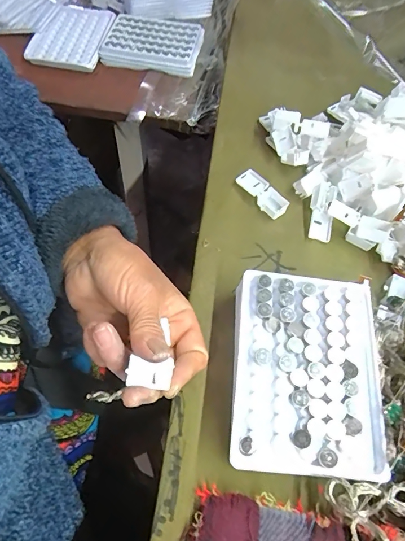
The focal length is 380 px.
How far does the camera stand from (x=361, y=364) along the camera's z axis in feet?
0.829

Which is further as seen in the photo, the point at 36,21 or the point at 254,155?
the point at 36,21

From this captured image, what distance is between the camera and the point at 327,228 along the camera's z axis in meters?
0.339

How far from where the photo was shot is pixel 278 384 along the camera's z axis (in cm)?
25.1

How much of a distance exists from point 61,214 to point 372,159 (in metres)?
0.259

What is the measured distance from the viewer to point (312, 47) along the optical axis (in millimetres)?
516

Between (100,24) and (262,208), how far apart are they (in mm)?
412

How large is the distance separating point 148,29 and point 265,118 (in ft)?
0.857

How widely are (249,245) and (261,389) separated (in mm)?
134

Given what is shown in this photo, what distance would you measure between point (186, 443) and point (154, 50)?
0.492 meters

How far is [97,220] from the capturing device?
27.7cm

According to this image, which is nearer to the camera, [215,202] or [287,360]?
[287,360]

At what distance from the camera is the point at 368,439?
0.776 ft

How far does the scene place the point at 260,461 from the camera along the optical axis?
0.237m

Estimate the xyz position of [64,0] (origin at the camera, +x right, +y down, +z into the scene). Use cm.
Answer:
(-21.1, -41.1, 58.4)

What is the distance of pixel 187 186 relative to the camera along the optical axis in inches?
46.28

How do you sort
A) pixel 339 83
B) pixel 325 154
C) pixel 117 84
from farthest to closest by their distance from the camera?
pixel 117 84, pixel 339 83, pixel 325 154

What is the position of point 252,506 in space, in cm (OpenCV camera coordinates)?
(3.0, 14.0, 22.6)

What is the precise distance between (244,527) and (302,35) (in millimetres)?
591

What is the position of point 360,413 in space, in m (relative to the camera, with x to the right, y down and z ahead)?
(0.099, 0.089, 0.240)

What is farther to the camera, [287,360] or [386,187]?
[386,187]

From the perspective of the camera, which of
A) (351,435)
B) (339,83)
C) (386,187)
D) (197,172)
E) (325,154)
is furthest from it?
(197,172)

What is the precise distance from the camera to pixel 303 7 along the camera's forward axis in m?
0.573
